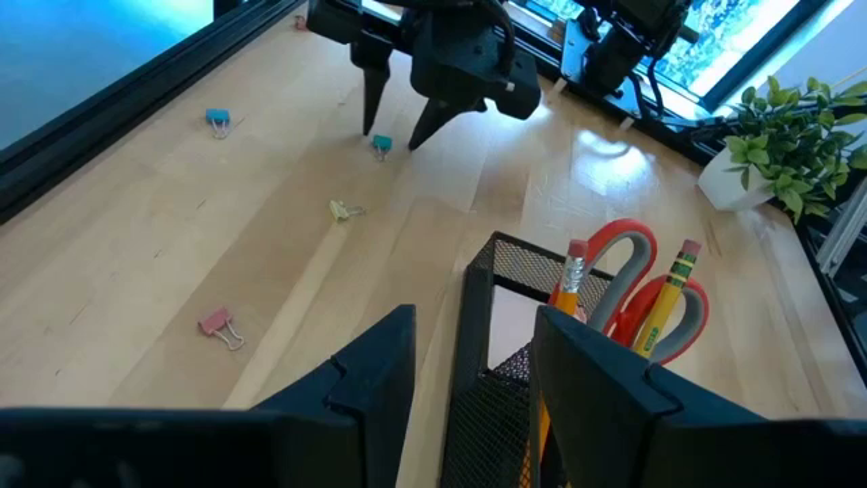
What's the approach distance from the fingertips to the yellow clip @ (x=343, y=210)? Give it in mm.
Approximately 216 mm
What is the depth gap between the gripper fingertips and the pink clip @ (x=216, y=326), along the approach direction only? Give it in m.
Approximately 0.116 m
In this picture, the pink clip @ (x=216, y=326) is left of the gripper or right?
Left
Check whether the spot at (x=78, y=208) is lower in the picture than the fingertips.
No
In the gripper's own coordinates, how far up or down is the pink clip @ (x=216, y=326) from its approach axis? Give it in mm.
68 mm down
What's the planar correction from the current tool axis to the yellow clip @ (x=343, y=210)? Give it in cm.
8.0 cm left / 2.9 cm down
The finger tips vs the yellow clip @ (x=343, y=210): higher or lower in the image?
Lower
